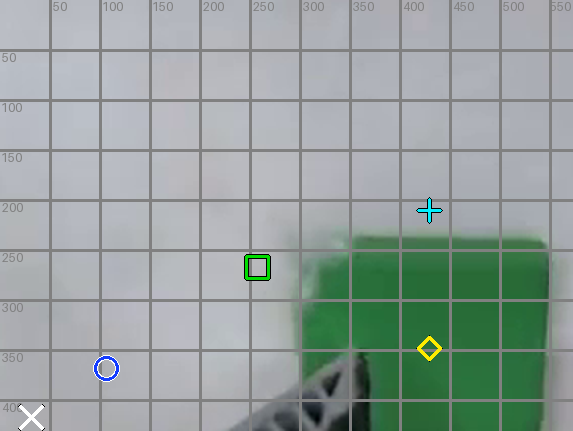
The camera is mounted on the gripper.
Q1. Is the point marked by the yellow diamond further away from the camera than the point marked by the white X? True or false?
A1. false

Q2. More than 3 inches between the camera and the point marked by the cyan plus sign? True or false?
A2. true

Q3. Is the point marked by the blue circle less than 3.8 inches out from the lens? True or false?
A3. false

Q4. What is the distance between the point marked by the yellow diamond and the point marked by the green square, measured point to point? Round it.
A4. The distance is about 1 inch.

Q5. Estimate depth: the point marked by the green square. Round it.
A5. The camera is 5 inches from the point marked by the green square.

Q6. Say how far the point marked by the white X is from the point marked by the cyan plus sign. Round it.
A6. They're about 3 inches apart.

